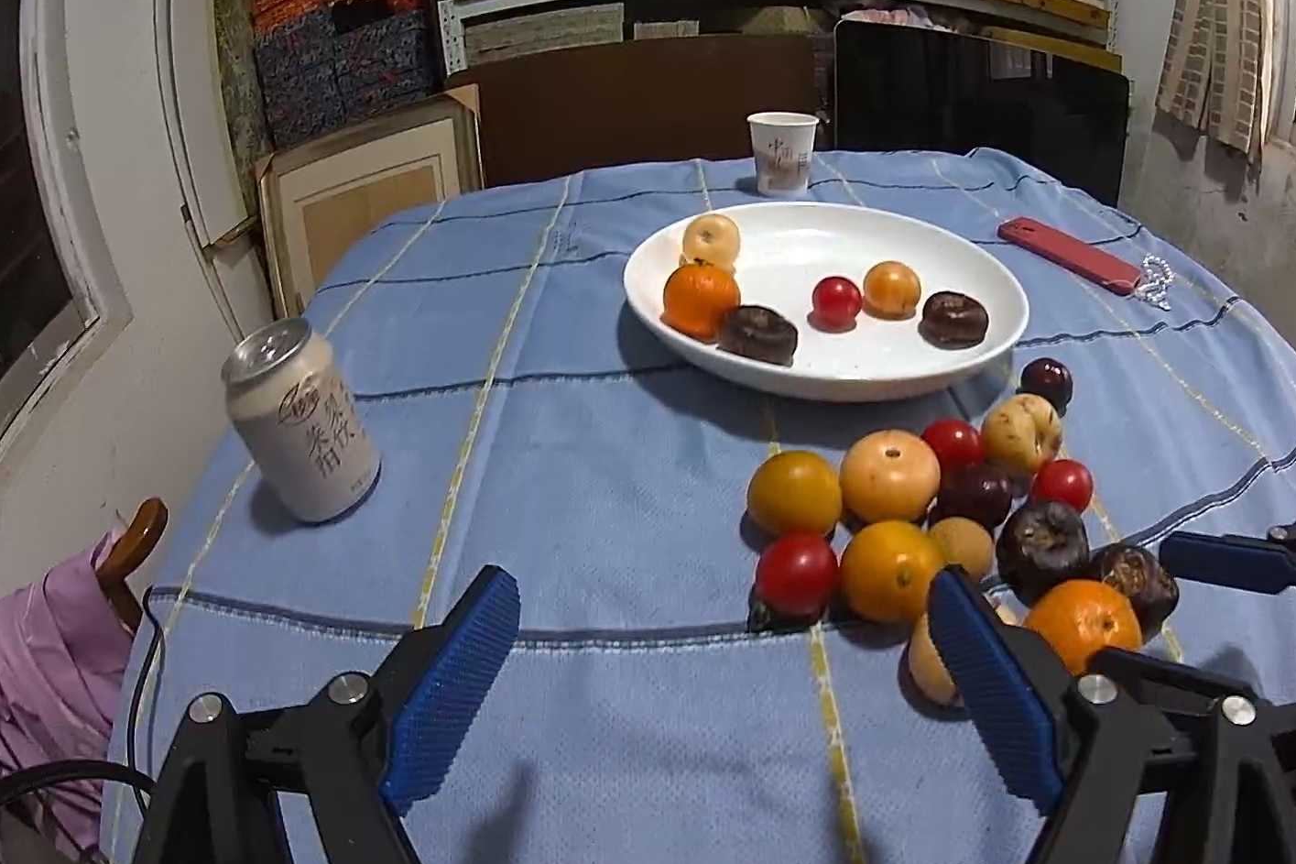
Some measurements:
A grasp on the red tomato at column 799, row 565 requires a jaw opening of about 2.9 centimeters.
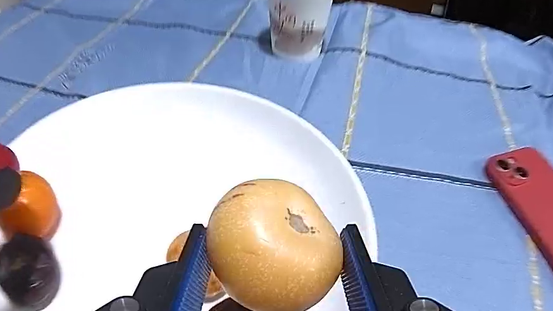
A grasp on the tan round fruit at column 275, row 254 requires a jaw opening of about 3.5 centimeters.
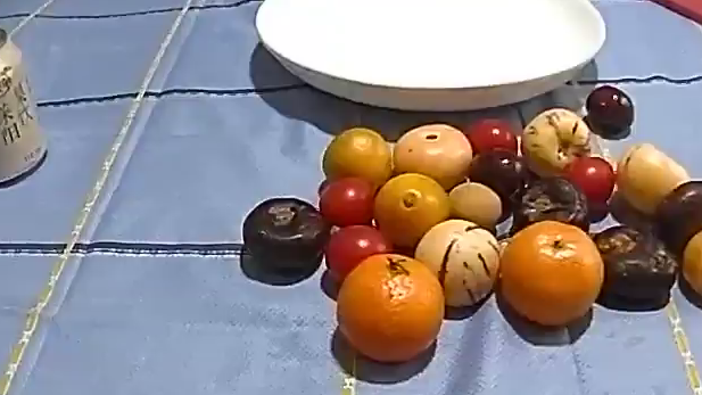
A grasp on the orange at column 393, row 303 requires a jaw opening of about 4.4 centimeters.
